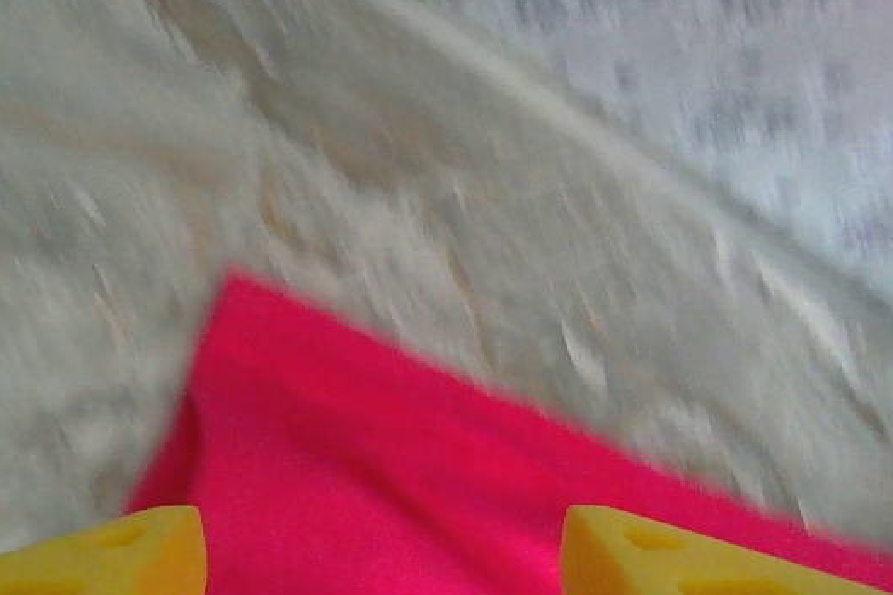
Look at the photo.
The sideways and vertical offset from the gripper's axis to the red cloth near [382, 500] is 1 mm right and 108 mm down.
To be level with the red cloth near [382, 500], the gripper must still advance 125 mm.
